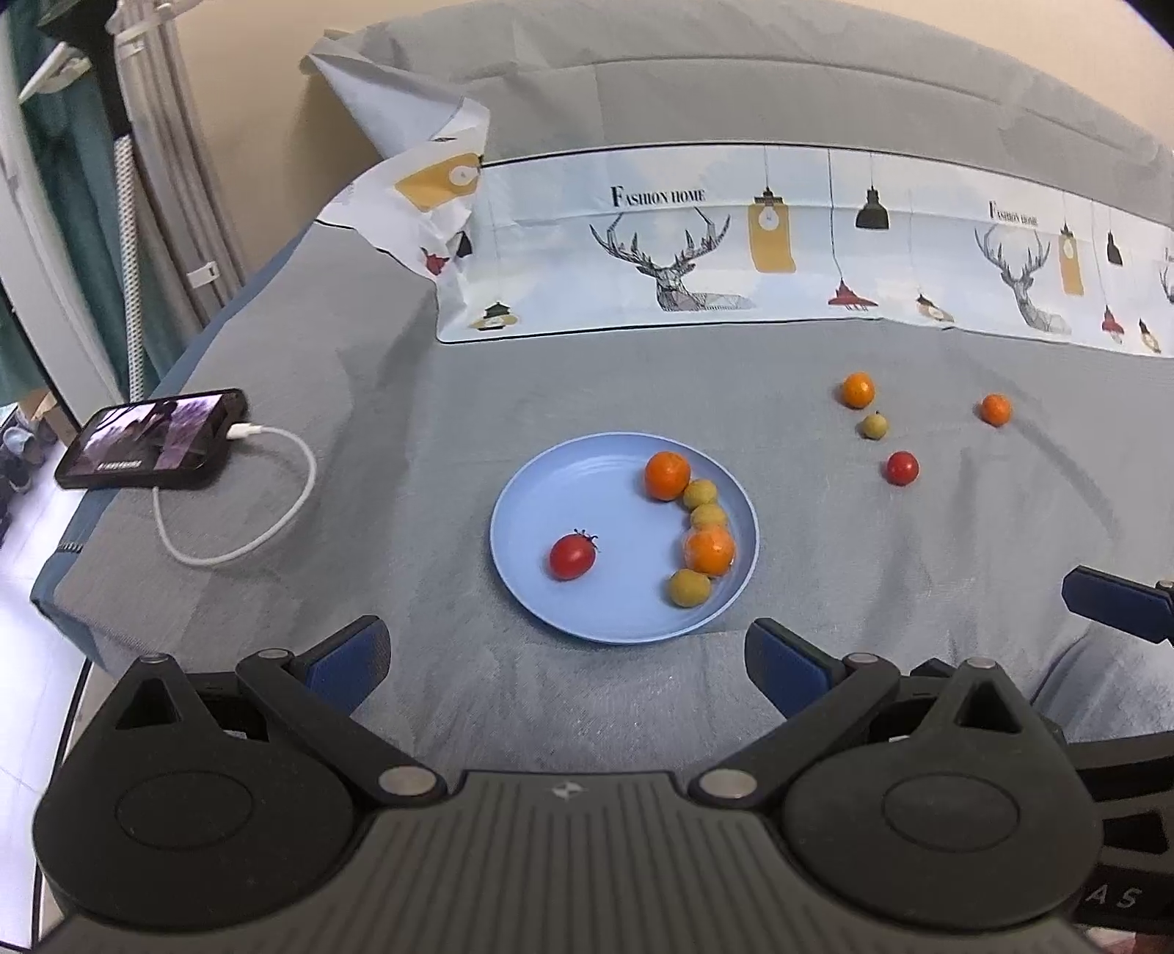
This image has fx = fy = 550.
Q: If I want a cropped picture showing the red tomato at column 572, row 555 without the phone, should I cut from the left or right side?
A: Left
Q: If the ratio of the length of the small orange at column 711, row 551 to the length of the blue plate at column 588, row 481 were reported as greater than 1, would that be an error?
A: Yes
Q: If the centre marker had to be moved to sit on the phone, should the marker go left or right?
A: Left
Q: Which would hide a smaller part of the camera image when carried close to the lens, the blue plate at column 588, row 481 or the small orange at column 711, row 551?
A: The small orange
